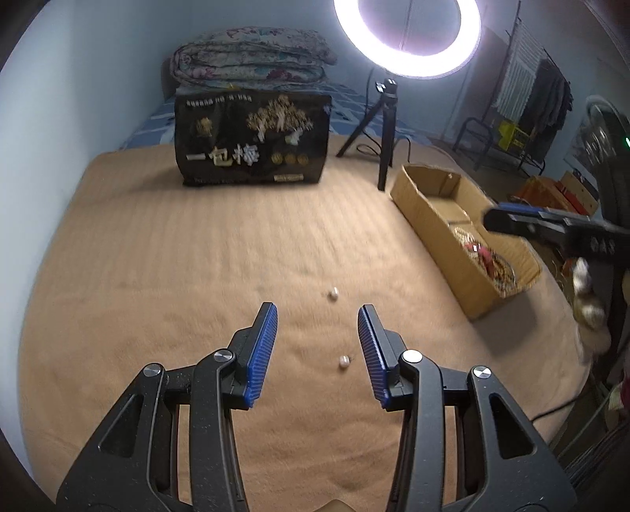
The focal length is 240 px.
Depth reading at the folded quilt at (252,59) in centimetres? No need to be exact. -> roughly 78 centimeters
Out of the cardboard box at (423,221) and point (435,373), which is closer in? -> point (435,373)
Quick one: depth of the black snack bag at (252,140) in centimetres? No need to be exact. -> roughly 33 centimeters
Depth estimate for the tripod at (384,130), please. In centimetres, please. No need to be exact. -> roughly 38 centimeters
